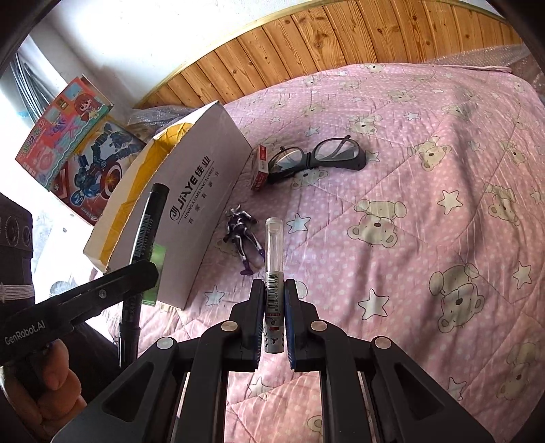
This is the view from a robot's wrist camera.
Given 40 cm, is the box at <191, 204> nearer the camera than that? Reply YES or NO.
YES.
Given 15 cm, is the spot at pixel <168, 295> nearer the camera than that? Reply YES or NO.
NO.
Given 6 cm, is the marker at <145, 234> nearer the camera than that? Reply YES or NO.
NO.
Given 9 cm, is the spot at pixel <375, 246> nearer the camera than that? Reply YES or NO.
NO.
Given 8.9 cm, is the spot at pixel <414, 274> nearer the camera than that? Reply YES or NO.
NO.
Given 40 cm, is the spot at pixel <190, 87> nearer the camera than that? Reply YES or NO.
NO.
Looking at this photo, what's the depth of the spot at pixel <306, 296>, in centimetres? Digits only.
19.2
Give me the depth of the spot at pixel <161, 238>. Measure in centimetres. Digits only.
22.2
